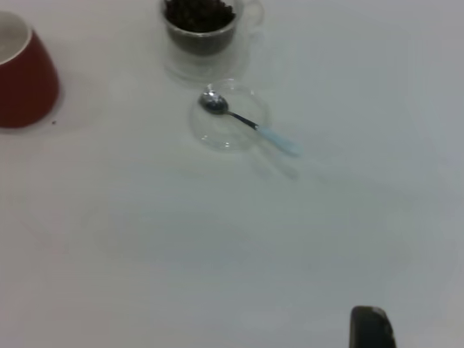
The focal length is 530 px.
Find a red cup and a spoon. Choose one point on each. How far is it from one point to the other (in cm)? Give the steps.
Red cup: at (30, 86), depth ≈ 51.5 cm
Spoon: at (212, 101), depth ≈ 57.2 cm
Difference in the image plane ≈ 16.8 cm
Depth difference = 57.2 - 51.5 = 5.7 cm
Distance = sqrt(difference in the image plane^2 + depth difference^2) = sqrt(16.8^2 + 5.7^2) = 17.7 cm
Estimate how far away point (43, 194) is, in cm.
50.9
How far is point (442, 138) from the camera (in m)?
0.58
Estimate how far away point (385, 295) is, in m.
0.48
